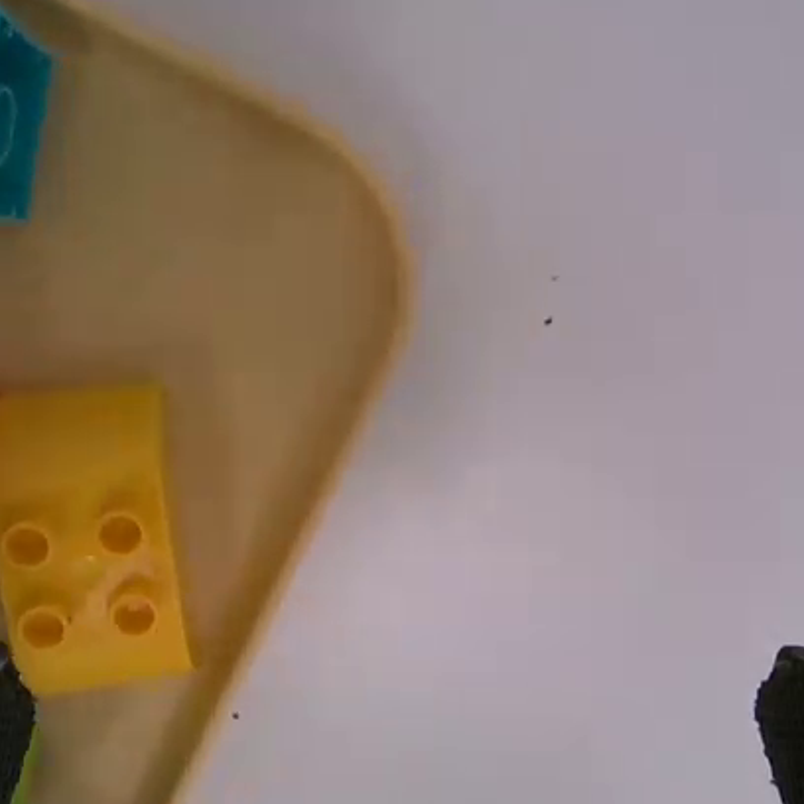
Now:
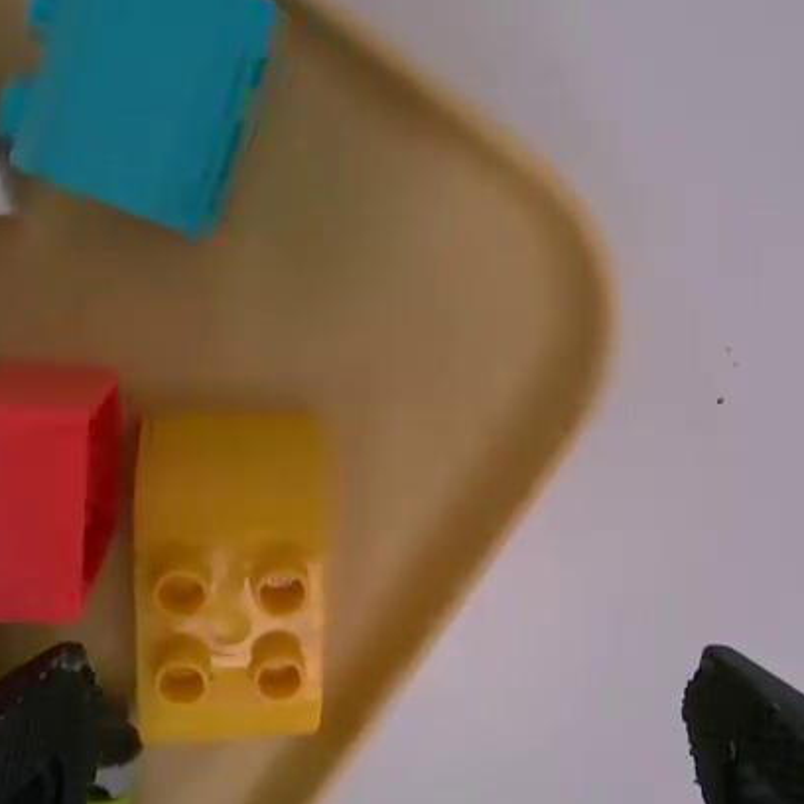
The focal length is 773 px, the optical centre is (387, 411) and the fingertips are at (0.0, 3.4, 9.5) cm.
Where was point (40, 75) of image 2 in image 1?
out of view
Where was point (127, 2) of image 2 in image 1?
out of view
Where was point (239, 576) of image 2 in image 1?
[84, 528]
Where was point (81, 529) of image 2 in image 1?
out of view
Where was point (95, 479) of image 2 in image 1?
out of view
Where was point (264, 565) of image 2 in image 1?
[104, 515]
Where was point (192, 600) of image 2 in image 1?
[38, 551]
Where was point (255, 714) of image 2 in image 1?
[121, 653]
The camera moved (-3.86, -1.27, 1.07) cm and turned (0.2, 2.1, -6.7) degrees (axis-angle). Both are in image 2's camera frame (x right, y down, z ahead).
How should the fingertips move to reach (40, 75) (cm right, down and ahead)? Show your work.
Same point in image 1: out of view, so can't triangulate
Depth ≈ 10.9 cm
Right of the camera = (x - centre x) × depth / focal length = (40 - 387) × 10.9 / 773 = -4.9 cm
Down from the camera = (y - centre y) × depth / focal length = (75 - 411) × 10.9 / 773 = -4.7 cm
From the fingertips = (right, down, depth) - fingertips = (-4.9, -4.7, 10.9) - (0.0, 3.4, 9.5) = (-4.9, -8.1, 1.4) cm
Would closing now pinch that exact spot? no
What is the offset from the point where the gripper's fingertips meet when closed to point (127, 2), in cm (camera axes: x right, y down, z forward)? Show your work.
Same point in image 1: out of view, so can't triangulate
Depth ≈ 10.3 cm
Right of the camera = (x - centre x) × depth / focal length = (127 - 387) × 10.3 / 773 = -3.5 cm
Down from the camera = (y - centre y) × depth / focal length = (2 - 411) × 10.3 / 773 = -5.4 cm
From the fingertips = (right, down, depth) - fingertips = (-3.5, -5.4, 10.3) - (0.0, 3.4, 9.5) = (-3.5, -8.8, 0.8) cm
Would closing now pinch that exact spot? no
